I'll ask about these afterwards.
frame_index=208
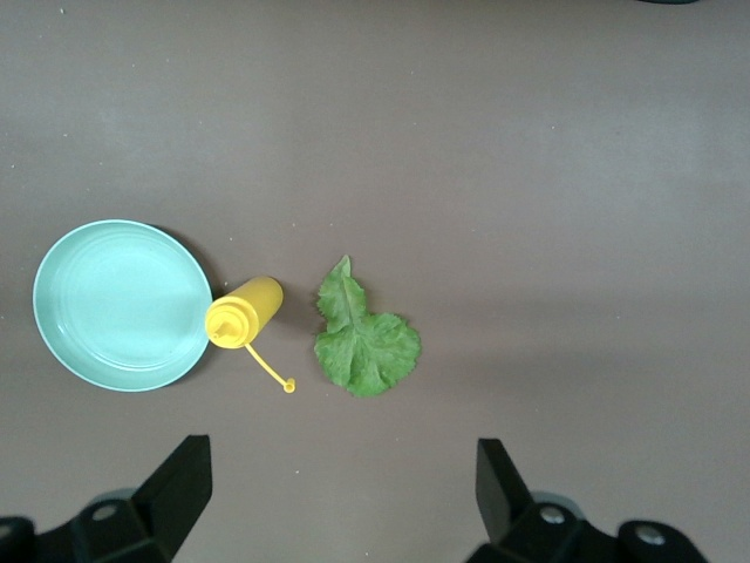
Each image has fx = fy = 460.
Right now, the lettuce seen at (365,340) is 37.3 centimetres from the gripper tips.
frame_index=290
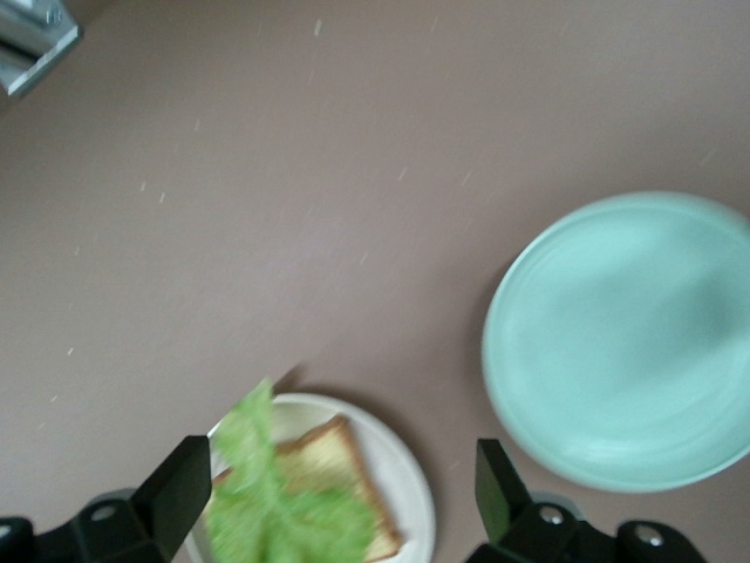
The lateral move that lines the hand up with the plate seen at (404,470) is 3.3 centimetres right.
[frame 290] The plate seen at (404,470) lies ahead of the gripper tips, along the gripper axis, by 17.0 centimetres.
